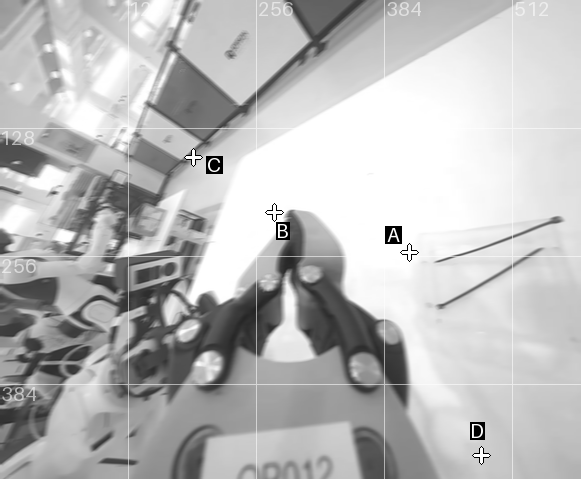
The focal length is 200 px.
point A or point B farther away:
point B
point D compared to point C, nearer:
point D
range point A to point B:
31.9 centimeters
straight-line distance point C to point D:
462.0 centimeters
